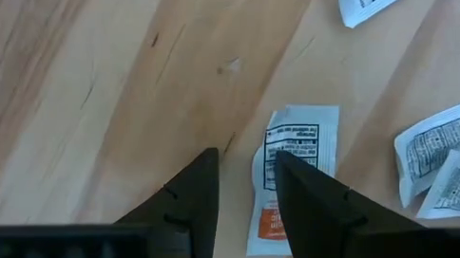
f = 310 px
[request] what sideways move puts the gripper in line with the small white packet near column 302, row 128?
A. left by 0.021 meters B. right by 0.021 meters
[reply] B. right by 0.021 meters
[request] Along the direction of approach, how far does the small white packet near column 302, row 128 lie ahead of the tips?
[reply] 0.010 meters
